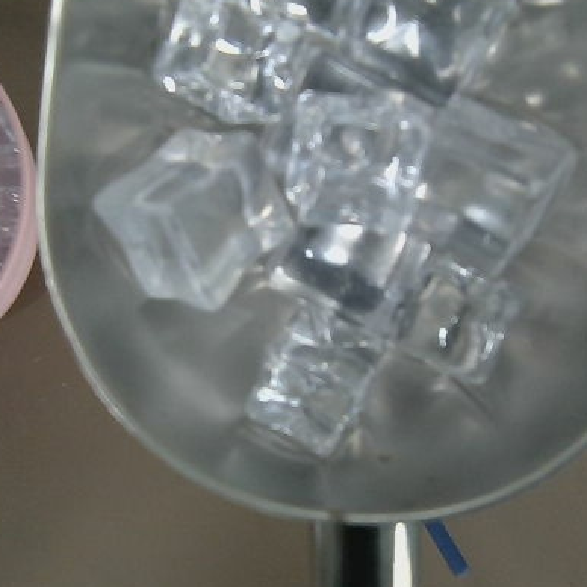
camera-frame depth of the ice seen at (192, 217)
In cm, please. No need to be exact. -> ~16 cm
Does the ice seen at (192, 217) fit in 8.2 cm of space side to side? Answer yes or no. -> yes
